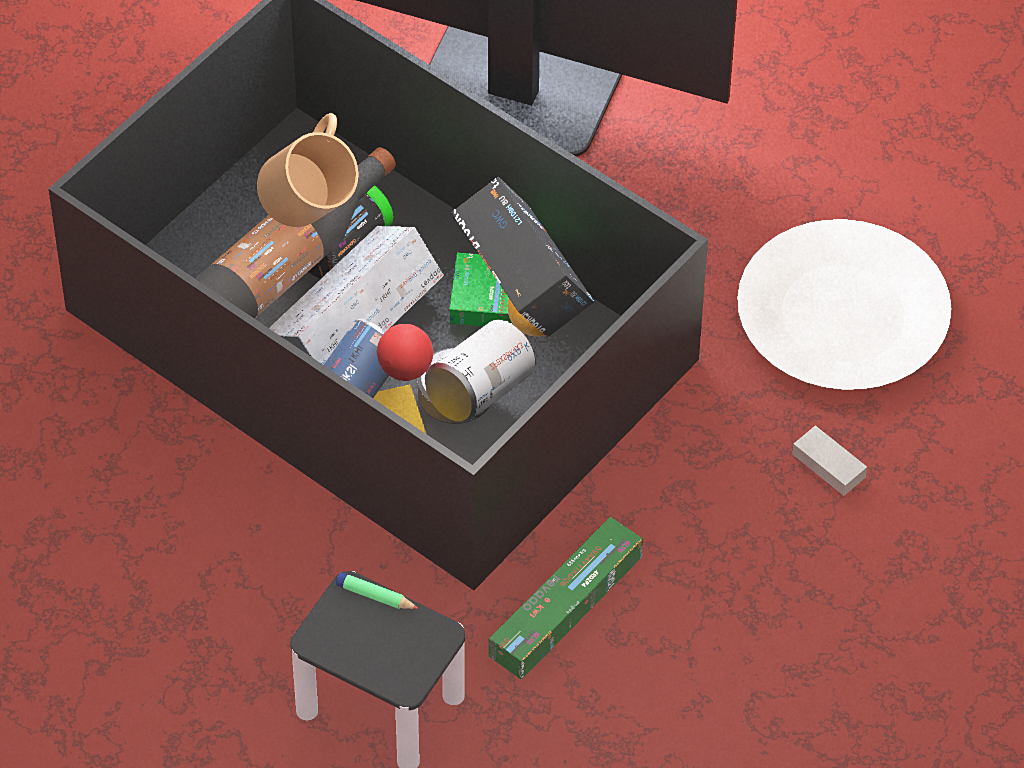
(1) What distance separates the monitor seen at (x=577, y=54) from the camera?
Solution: Around 4.54 m.
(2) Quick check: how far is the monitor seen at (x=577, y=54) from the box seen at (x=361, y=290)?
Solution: Around 0.42 m.
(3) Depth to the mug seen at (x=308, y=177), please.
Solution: Around 4.32 m.
